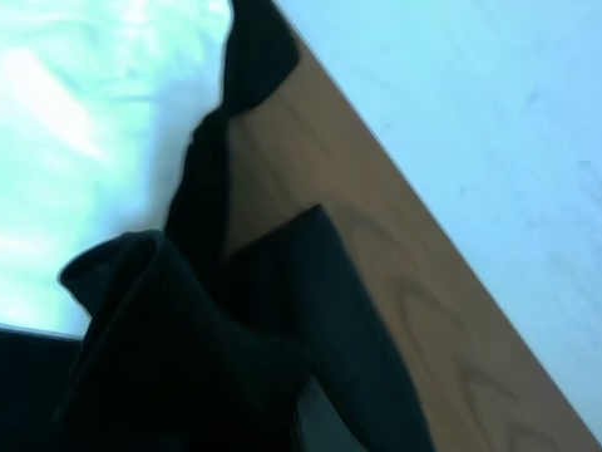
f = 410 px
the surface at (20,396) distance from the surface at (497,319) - 45.4 centimetres.
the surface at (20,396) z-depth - 17.2 centimetres.
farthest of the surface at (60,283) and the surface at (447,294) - The surface at (447,294).
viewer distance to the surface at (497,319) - 46.8 centimetres.
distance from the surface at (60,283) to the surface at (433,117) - 32.1 centimetres.
